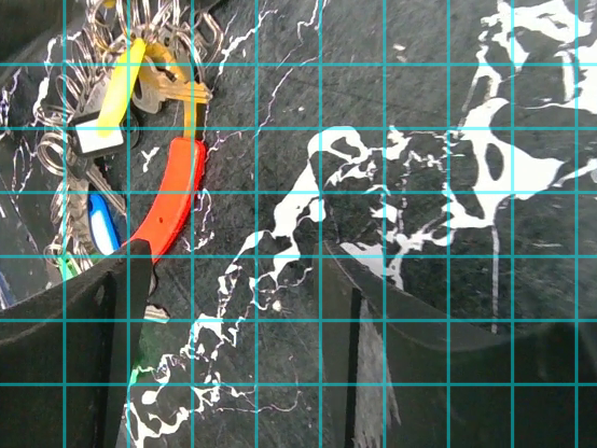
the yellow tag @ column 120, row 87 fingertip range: 97 mm
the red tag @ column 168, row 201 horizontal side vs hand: left
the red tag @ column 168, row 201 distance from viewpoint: 203 mm
